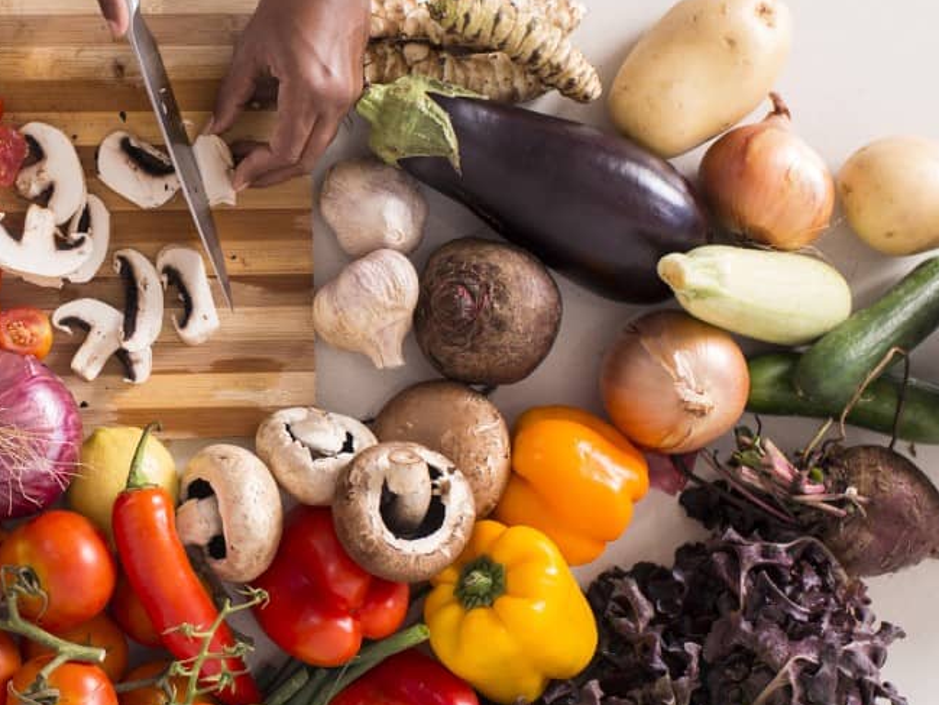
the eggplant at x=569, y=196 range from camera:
37.4 in
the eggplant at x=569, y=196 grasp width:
3.0 in
